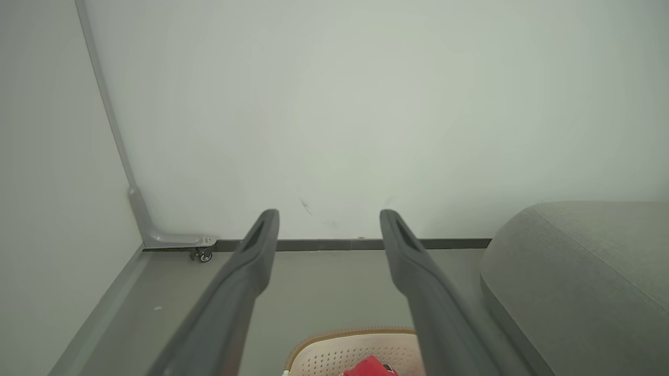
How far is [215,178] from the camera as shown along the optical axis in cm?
73.0

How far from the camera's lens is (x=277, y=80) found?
0.629 m

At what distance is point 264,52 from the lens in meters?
0.597

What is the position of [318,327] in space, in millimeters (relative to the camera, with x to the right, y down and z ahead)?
(-39, 365, 636)

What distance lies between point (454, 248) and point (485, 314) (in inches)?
10.88

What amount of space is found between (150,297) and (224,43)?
26.98 inches

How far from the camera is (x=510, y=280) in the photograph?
576 mm

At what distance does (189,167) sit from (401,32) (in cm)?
65.5

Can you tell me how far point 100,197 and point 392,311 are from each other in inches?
30.79

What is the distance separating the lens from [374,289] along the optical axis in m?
0.750

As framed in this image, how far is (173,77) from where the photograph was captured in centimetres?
60.3

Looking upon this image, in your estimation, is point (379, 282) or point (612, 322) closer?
point (612, 322)

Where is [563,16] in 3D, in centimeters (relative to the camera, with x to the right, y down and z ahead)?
(58.3, -42.2, 60.7)

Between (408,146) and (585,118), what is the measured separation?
0.556 meters

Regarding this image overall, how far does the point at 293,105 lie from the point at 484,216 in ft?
2.481

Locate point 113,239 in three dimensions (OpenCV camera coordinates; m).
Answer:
(-0.549, 0.143, 0.616)

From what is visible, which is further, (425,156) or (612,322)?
(425,156)

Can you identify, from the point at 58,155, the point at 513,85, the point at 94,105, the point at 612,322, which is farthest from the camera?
the point at 513,85

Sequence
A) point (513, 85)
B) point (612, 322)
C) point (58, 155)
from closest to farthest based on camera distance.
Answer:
point (612, 322) → point (58, 155) → point (513, 85)

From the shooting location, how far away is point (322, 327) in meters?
0.634

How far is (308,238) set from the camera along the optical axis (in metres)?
0.865

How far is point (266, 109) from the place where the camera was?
0.660m

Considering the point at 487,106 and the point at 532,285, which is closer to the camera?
the point at 532,285
